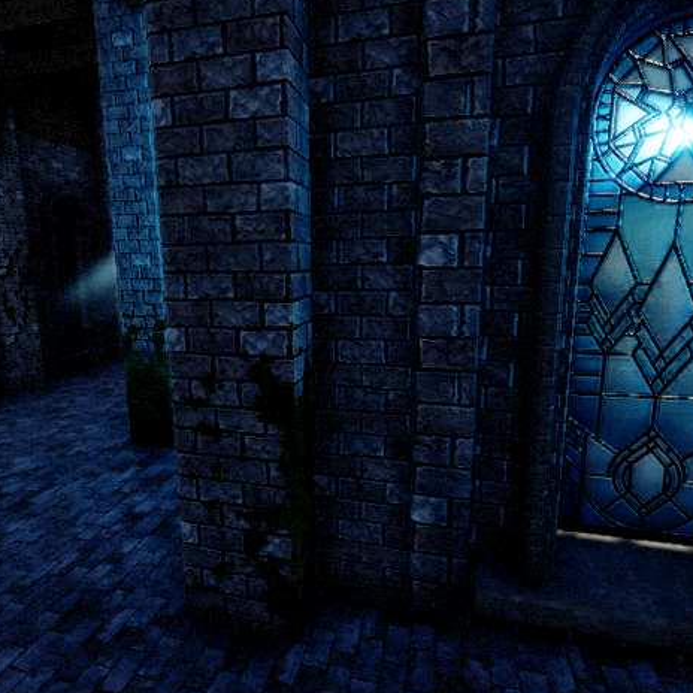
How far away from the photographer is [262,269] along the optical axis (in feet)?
10.4

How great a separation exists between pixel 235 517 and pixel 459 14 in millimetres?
3759

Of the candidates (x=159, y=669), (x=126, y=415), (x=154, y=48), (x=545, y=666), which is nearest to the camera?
(x=154, y=48)

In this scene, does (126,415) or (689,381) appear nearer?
(689,381)

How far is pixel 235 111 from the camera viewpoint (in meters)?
3.02

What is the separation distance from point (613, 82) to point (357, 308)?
7.49 feet

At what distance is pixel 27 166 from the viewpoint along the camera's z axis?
418 inches

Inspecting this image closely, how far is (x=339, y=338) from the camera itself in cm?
368

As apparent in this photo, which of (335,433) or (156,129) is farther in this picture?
(335,433)

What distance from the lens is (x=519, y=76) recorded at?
316cm

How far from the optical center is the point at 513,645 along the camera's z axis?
3737 mm

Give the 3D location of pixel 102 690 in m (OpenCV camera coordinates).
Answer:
(-1.69, 2.37, 3.14)

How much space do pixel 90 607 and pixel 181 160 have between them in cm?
373

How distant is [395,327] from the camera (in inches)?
141

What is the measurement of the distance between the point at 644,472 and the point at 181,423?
139 inches

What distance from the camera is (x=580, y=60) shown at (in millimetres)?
2851

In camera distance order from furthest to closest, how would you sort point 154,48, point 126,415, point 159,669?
1. point 126,415
2. point 159,669
3. point 154,48

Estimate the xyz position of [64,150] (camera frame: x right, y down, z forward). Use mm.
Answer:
(-7308, -5080, 11734)

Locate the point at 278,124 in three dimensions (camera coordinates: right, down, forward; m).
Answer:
(-0.44, -1.40, 2.99)

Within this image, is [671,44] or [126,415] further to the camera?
[126,415]

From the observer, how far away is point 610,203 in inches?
140

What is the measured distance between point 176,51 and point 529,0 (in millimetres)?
2236

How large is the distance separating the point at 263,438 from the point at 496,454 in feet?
5.61
